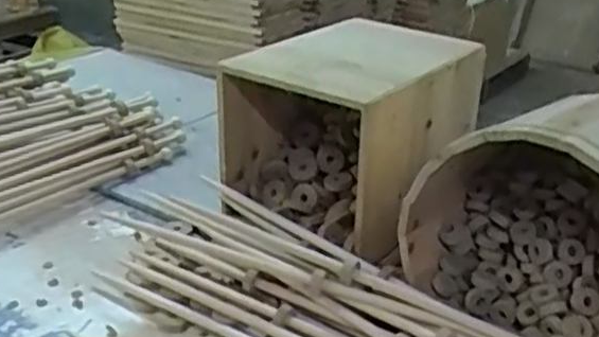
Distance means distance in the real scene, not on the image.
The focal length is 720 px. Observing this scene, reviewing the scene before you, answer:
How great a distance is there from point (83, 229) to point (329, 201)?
301 millimetres

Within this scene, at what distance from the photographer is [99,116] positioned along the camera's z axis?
3.442 ft

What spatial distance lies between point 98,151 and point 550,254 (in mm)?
603

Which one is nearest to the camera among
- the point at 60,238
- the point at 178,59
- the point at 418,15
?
the point at 60,238

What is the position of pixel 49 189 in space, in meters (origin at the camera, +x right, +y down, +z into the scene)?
(-0.315, 0.026, 0.934)

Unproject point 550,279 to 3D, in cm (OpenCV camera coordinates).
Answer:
(23.4, 10.3, 65.9)

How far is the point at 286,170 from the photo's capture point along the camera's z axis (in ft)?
3.00

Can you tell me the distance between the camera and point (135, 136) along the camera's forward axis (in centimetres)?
100.5

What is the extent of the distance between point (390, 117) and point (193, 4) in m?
0.80

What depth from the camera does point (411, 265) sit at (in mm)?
672

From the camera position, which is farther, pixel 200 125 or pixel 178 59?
pixel 178 59

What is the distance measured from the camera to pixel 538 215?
694mm

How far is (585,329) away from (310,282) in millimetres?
248

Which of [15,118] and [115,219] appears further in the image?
[15,118]

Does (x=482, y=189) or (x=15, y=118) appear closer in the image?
(x=482, y=189)

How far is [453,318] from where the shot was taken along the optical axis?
24.00 inches

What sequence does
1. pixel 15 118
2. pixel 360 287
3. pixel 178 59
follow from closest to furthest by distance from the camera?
1. pixel 360 287
2. pixel 15 118
3. pixel 178 59

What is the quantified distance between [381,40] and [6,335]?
0.50 metres

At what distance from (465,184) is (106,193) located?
0.48m

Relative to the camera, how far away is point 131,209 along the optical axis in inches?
35.73

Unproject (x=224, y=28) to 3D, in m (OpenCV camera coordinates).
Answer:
(-0.152, -0.284, 1.482)

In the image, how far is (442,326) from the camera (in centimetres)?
60.7

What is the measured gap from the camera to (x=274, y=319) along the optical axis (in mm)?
682
